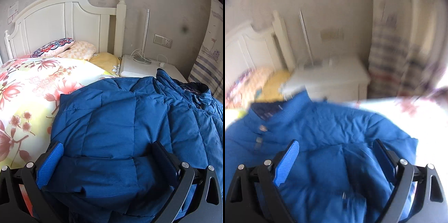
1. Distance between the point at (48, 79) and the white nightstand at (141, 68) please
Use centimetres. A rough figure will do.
62 centimetres
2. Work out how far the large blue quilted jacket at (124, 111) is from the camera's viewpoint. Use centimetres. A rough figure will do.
12 centimetres
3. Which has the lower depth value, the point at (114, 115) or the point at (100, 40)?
The point at (114, 115)
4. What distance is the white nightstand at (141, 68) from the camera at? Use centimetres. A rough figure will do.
66 centimetres
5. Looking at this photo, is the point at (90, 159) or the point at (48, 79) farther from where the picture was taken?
The point at (48, 79)
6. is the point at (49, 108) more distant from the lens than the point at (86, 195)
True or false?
True
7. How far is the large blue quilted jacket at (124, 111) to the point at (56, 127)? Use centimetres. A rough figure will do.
8 centimetres
